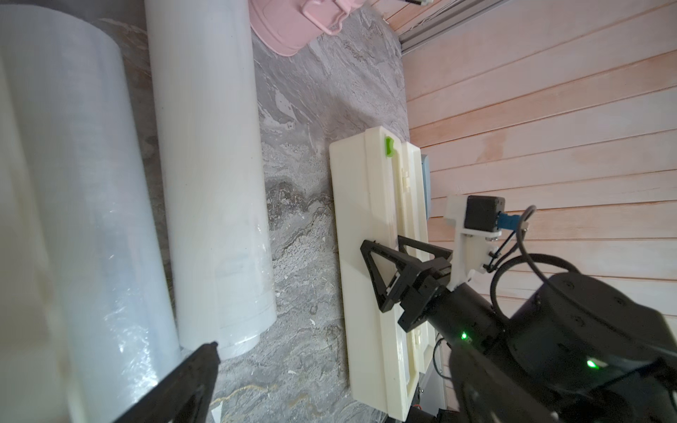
Report the depth difference of the spot at [606, 185] with respect to the spot at [401, 281]. Give it in cm. A rough figure will do. Spell it out.
twenty-two centimetres
Along the viewing direction, how far away is the spot at [269, 46] (cm)? A rough figure will do. Spell it out.
twenty-six centimetres
how far away is the spot at [112, 139] from the camera in this shot
Give it in cm. A rough figure will do. Spell it out.
thirteen centimetres
The spot at [223, 288]: more than 29 centimetres from the lens or not?
no
Depth estimate for the spot at [491, 69], please. Give it in cm. A rough figure will do. Spell it out.
fifty-four centimetres
If you stretched a string from the spot at [112, 139] straight to the spot at [235, 26], how long would it be (cm)? A rough figure will do. Spell it out.
eleven centimetres
How far into the scene is the spot at [235, 26], counting from the camera (cm)? A rough figure will do. Spell it out.
seventeen centimetres
